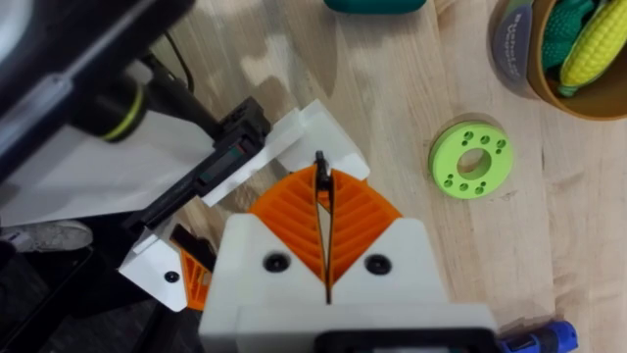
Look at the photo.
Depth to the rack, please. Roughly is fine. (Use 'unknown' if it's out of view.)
unknown
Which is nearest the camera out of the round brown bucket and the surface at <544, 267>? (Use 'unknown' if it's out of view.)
the round brown bucket
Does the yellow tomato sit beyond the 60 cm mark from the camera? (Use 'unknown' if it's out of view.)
unknown
